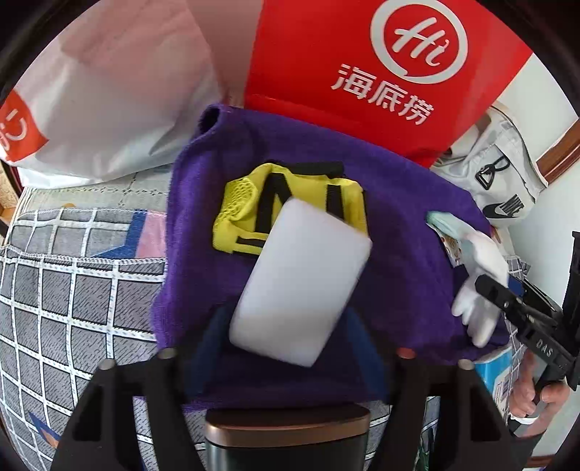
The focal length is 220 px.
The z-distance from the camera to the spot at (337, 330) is 14.3 centimeters.
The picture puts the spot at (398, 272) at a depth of 17.8 centimeters.
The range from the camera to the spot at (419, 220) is 21.1 centimeters.
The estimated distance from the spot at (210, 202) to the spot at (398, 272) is 16.1 centimeters.
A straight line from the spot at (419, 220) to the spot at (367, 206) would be 7.3 centimeters long.
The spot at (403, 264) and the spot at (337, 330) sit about 9.2 centimeters from each other.
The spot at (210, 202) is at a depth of 12.9 centimeters.
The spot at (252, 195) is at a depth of 13.2 centimeters.
